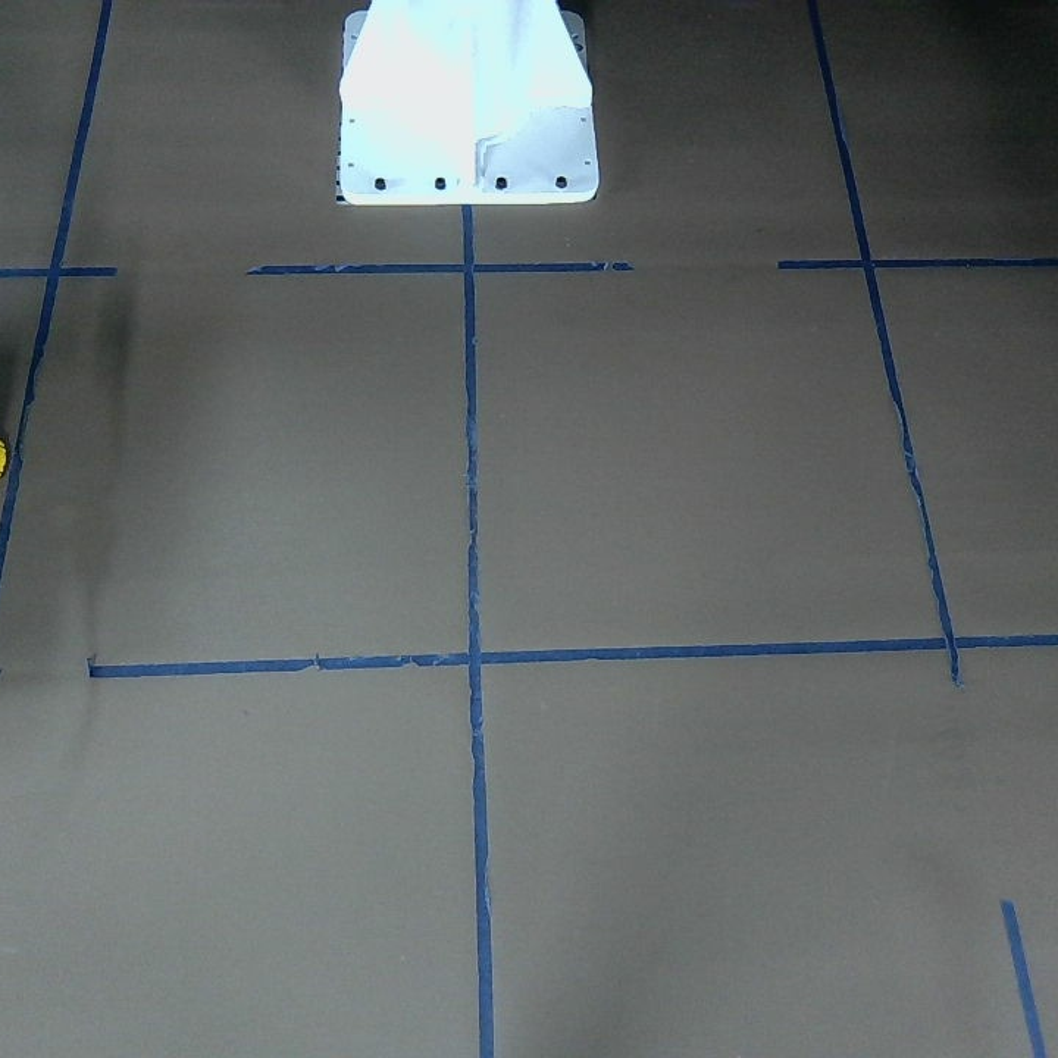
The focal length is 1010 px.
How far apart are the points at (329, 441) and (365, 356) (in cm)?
9.6
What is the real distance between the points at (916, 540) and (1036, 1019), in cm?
38.3
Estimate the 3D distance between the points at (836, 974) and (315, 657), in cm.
46.9
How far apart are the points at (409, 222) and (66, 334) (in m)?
0.341
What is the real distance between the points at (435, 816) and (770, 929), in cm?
26.5
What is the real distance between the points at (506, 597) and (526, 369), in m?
0.230
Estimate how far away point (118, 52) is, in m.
1.088
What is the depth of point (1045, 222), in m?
1.058
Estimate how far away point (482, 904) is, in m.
0.757
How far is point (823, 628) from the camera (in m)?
0.854
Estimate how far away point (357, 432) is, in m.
0.916
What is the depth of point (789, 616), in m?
0.863
